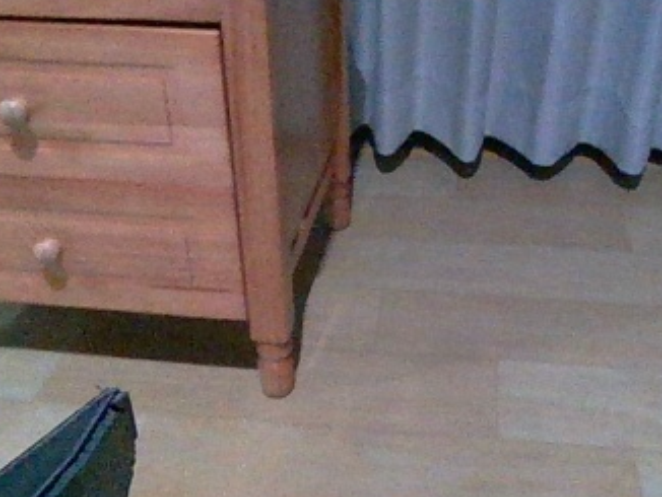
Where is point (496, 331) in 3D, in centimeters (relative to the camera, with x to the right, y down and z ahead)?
(20.0, 10.0, 96.5)

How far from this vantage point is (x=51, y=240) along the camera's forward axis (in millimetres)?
779

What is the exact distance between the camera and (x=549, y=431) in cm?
82.1

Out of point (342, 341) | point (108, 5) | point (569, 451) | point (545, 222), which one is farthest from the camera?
point (545, 222)

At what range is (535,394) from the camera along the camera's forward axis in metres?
0.869

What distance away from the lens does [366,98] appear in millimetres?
1185

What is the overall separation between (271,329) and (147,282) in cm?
12.7

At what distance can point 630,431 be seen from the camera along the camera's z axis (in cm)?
81.6

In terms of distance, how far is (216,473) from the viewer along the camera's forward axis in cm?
78.8

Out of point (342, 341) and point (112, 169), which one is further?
point (342, 341)

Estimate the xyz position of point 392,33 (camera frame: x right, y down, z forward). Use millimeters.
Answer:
(86, -298, 1112)

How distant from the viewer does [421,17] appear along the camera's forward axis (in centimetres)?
109.1

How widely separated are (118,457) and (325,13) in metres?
0.865

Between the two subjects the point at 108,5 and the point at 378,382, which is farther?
the point at 378,382

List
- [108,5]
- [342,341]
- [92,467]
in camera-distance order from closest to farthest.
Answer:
[92,467], [108,5], [342,341]

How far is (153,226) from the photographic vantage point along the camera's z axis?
2.486 feet

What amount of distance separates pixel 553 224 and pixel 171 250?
0.620 m

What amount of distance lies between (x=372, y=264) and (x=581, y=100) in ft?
1.268

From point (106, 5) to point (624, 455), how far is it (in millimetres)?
634

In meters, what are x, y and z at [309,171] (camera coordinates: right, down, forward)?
(-0.022, -0.083, 0.879)

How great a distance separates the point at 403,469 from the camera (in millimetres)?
787

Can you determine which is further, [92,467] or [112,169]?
[112,169]

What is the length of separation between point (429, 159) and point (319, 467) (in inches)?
27.13
